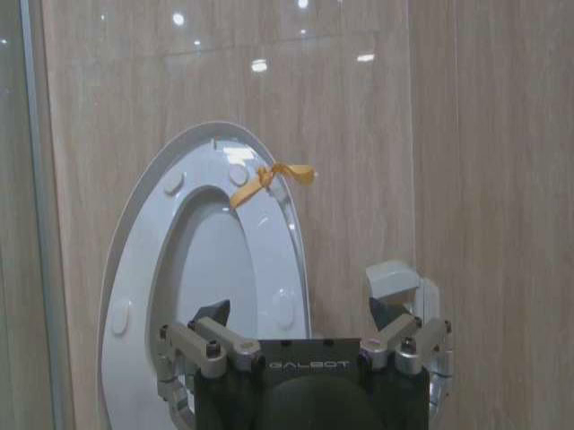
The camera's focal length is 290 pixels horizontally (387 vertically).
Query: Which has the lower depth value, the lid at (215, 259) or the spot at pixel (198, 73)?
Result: The lid at (215, 259)
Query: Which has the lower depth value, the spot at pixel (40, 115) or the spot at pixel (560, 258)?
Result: The spot at pixel (560, 258)
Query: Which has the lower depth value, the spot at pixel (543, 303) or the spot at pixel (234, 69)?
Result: The spot at pixel (543, 303)
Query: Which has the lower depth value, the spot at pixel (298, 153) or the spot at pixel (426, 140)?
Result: The spot at pixel (426, 140)
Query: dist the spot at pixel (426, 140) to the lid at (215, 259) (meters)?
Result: 0.531 metres
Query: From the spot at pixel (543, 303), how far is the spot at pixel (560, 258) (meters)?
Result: 0.050 metres
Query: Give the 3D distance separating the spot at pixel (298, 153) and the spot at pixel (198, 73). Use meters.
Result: 0.337 metres
